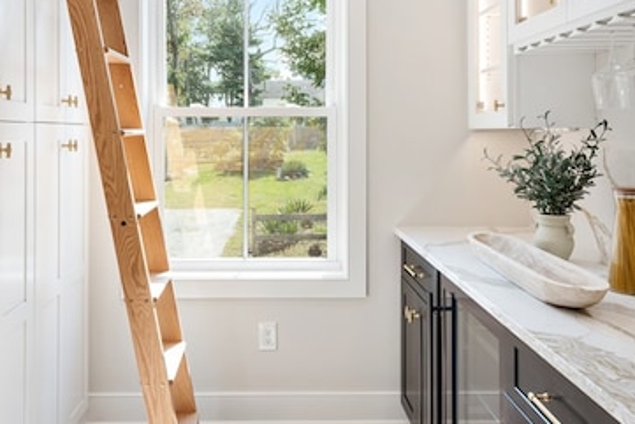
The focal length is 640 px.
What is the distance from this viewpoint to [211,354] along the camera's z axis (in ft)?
9.72

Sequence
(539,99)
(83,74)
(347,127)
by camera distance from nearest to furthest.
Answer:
(83,74) → (539,99) → (347,127)

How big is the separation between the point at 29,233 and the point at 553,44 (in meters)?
1.89

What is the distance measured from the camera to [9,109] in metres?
1.97

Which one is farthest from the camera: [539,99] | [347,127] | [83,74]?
[347,127]

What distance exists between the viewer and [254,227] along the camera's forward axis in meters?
3.06

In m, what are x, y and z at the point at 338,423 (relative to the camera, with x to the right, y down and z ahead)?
(0.09, 0.95, 3.02)

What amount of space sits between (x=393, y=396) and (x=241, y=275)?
0.88 m

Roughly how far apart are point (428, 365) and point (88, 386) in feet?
5.08

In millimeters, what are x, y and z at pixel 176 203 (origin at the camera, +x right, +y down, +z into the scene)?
(-667, -43, 2996)

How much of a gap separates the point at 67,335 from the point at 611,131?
2245 mm

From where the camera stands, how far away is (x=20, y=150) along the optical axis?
207 centimetres

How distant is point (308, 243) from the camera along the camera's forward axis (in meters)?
3.10

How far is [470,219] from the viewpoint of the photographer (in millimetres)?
3005

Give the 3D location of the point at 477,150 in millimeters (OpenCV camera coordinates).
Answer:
(733, -288, 2979)

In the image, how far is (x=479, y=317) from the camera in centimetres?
189

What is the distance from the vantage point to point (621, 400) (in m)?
1.13

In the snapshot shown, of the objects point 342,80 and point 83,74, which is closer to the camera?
point 83,74

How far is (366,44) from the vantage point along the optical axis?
287cm

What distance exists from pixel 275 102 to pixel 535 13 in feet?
4.18

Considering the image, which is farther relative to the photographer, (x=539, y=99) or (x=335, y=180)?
(x=335, y=180)

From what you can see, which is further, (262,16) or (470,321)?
(262,16)

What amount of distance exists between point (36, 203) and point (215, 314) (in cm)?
102
